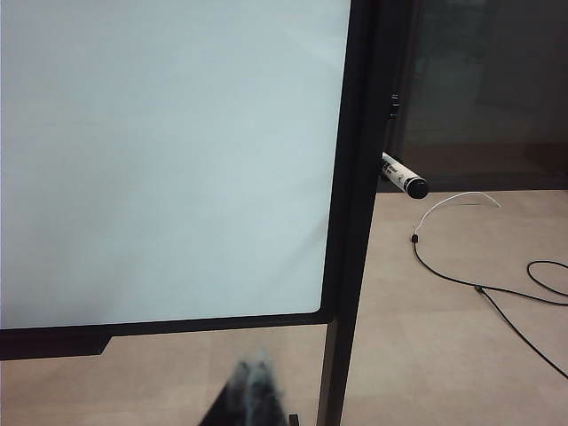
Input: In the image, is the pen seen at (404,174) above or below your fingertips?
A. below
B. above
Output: B. above
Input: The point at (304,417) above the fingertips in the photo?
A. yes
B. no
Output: B. no
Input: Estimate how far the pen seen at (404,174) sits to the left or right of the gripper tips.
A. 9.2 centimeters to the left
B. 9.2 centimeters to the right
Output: B. 9.2 centimeters to the right
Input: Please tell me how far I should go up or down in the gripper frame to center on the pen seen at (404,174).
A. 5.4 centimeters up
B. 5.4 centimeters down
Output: B. 5.4 centimeters down
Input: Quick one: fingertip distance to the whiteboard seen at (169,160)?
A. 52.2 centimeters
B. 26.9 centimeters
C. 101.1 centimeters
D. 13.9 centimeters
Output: B. 26.9 centimeters
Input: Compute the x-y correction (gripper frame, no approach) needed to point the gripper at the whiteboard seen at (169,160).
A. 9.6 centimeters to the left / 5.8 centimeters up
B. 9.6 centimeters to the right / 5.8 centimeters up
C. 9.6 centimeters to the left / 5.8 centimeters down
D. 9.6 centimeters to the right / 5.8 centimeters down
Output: C. 9.6 centimeters to the left / 5.8 centimeters down
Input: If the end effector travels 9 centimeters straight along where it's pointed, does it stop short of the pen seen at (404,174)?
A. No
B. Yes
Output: B. Yes
